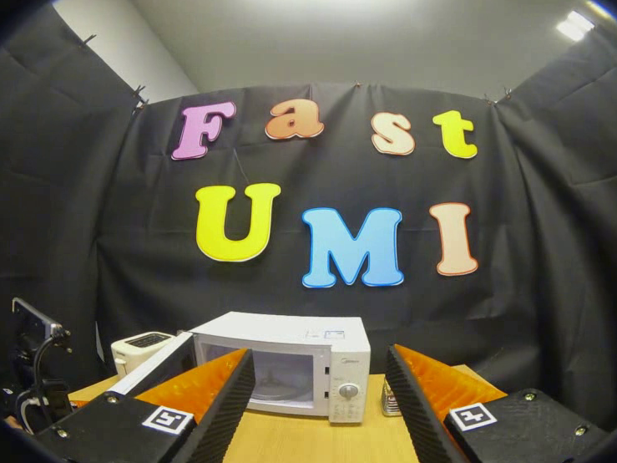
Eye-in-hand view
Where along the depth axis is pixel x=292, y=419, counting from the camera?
About 47.0 cm.

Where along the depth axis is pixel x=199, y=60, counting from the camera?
About 184.4 cm.

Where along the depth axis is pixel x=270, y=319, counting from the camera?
About 71.4 cm.

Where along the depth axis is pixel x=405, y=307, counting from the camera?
About 83.1 cm.

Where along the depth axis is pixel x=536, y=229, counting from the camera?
About 73.4 cm.

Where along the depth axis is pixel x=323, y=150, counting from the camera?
About 95.4 cm.

